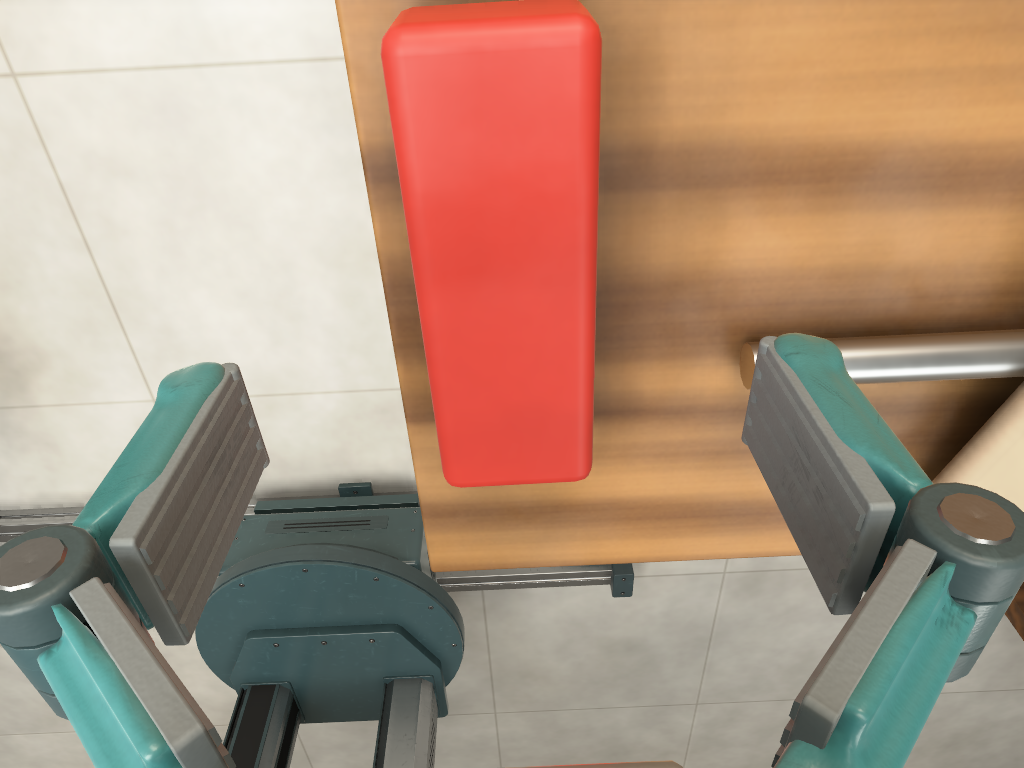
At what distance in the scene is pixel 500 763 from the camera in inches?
73.66

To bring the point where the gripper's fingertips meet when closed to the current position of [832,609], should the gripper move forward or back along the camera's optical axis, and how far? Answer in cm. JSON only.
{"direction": "back", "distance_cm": 3.0}

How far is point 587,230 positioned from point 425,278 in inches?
1.74

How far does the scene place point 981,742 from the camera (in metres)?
1.86

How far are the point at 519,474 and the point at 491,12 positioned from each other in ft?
0.43

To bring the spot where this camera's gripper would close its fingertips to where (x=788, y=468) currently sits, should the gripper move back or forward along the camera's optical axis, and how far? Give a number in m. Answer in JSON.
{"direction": "back", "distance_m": 0.018}

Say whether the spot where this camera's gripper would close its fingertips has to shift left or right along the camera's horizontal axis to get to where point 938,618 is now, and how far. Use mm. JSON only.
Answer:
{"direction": "right", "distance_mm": 54}

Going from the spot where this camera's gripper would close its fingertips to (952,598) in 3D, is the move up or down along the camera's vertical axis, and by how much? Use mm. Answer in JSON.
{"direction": "down", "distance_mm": 24}

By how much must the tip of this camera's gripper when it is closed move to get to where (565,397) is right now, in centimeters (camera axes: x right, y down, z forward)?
(1.8, 0.1, 7.1)

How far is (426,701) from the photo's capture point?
1.14 m

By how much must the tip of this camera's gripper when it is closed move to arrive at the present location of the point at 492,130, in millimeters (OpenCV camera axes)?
(-3, -62, 25)

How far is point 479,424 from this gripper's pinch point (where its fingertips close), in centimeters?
7.8

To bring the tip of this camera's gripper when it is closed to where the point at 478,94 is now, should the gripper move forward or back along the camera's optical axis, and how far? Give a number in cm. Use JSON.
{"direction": "forward", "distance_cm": 2.1}

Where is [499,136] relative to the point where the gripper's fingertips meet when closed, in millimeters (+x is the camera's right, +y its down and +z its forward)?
(-1, -61, 26)

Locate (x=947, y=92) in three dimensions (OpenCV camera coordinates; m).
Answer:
(0.121, -0.081, 0.193)

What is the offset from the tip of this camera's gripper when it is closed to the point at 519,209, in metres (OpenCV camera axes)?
(0.004, -0.046, 0.037)

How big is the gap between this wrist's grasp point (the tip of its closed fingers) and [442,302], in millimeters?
60

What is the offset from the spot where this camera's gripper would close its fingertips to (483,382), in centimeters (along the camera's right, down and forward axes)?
(-0.6, -0.3, 6.7)

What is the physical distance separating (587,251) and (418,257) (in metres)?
0.04

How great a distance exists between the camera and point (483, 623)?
1509mm
